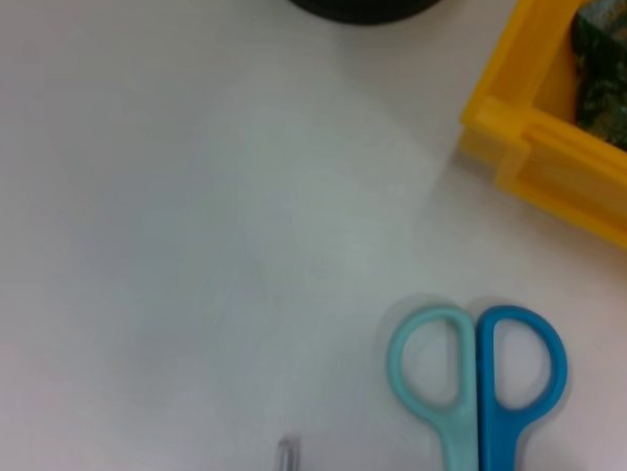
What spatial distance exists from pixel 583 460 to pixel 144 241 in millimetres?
148

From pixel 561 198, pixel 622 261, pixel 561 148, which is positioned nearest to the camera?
pixel 561 148

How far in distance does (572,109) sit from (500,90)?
7.2cm

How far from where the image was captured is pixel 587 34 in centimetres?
19.5

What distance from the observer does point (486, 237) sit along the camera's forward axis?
0.645 feet

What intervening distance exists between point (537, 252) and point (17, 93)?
176 millimetres

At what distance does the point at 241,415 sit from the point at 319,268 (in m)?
0.05

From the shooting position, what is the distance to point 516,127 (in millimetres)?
139

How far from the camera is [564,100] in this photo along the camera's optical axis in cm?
19.6

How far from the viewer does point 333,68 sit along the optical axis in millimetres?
209

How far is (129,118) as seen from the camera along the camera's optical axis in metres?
0.21

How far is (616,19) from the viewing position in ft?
0.64

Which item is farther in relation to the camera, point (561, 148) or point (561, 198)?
point (561, 198)

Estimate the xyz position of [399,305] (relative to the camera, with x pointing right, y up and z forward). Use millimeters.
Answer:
(26, -22, 194)

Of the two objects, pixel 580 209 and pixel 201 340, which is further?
pixel 201 340

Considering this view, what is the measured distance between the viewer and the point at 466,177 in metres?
0.20

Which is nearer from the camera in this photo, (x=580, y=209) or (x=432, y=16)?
(x=580, y=209)

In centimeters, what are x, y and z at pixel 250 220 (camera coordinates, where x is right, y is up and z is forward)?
(-2.0, 0.5, 20.2)

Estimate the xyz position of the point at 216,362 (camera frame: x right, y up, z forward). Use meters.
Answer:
(-0.030, -0.039, 0.194)

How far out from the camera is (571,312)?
0.19 meters

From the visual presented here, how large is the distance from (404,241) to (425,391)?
46 millimetres

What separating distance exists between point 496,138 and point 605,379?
0.09 metres

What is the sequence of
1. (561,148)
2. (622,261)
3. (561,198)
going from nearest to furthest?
(561,148), (561,198), (622,261)
